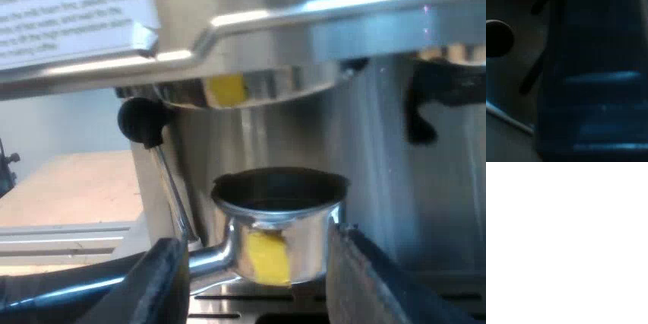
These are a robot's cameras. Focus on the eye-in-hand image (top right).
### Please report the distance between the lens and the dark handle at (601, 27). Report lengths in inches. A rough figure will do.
4 inches

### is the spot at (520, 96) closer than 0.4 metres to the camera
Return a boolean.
True

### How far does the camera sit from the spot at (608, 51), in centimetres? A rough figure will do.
10 centimetres

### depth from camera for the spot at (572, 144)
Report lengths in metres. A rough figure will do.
0.09 metres

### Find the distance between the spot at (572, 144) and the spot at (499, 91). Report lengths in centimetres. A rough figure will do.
11 centimetres

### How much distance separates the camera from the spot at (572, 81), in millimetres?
99 millimetres

